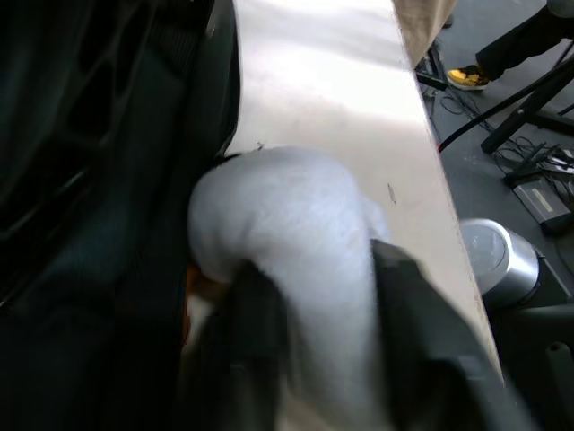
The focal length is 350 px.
Query: For this photo, is the spot at pixel column 397, row 113 or the spot at pixel column 265, row 173 closer to the camera?
Result: spot at pixel column 265, row 173
Query: quick check: the spot at pixel column 284, row 312 or the spot at pixel column 404, row 70 closer to cam?
Result: spot at pixel column 284, row 312
Query: What's the spatial distance between the spot at pixel column 254, row 224 and the spot at pixel column 281, row 259 in centimeters? A rough figure will do. Digits only.
Result: 1
Query: What's the z-distance of the spot at pixel column 281, row 259 from the camera in centimeters? A rough figure will do. Digits only.
Result: 7
